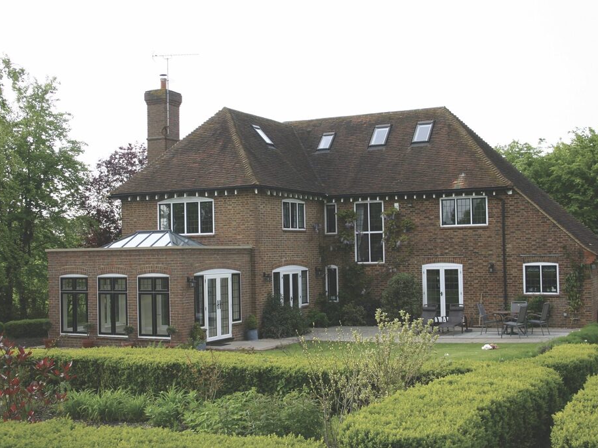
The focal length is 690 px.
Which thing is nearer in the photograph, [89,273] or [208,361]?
[208,361]

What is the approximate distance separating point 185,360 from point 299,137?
63.7 ft

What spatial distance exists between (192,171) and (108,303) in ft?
18.9

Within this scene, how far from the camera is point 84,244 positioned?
32065mm

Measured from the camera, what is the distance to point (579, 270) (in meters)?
22.2

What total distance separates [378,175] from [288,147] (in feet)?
12.9

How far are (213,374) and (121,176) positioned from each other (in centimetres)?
2395

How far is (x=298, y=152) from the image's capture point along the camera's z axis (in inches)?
1093

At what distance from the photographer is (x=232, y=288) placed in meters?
21.2

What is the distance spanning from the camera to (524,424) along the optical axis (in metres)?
8.11

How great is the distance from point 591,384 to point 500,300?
609 inches

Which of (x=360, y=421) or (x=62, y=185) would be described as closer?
(x=360, y=421)

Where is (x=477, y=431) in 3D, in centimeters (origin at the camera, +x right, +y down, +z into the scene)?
(174, 203, 673)

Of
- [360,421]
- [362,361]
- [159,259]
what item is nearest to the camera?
[360,421]

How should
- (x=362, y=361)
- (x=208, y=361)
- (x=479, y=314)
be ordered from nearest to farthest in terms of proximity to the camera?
(x=362, y=361)
(x=208, y=361)
(x=479, y=314)

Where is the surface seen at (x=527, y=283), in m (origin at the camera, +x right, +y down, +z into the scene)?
(7.66, 2.01, 23.08)

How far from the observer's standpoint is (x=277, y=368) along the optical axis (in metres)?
10.4

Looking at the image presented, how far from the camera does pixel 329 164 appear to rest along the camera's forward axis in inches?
1076

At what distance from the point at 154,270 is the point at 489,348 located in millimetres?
9323

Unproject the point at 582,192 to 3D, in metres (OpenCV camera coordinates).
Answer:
(14.76, -1.66, 35.86)

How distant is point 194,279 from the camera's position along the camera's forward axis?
63.9 feet

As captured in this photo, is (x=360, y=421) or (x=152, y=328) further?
(x=152, y=328)

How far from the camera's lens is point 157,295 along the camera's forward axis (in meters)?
19.4
